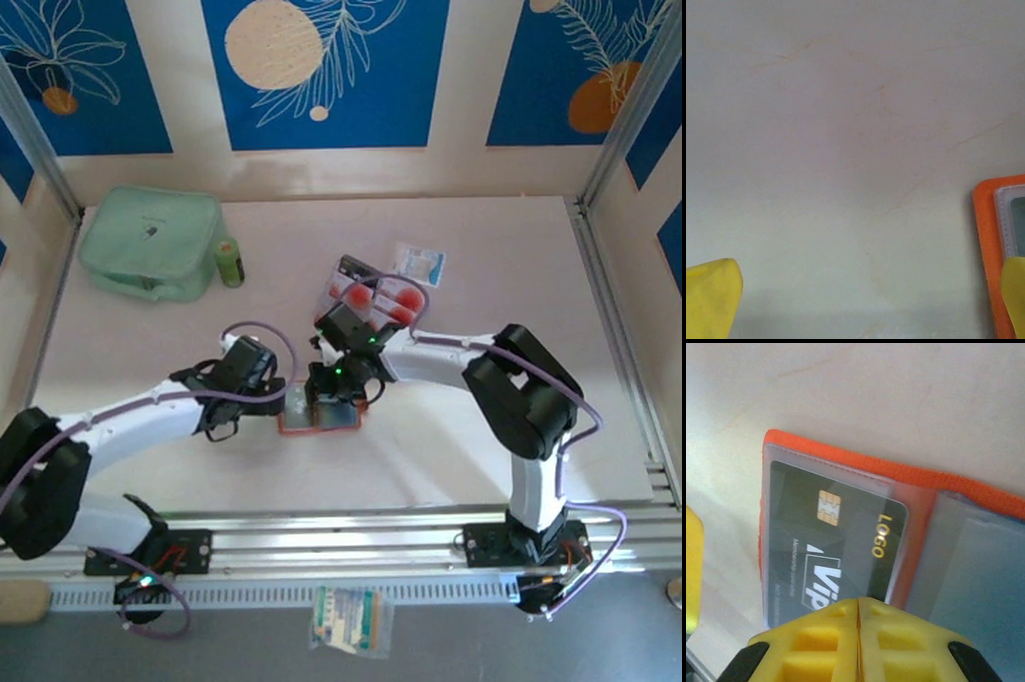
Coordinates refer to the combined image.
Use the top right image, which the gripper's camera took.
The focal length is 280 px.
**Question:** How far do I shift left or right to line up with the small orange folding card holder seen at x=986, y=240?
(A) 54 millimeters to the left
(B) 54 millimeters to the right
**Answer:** (B)

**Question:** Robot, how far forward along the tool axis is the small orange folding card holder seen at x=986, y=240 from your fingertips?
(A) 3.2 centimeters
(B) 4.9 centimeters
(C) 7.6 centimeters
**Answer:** (A)

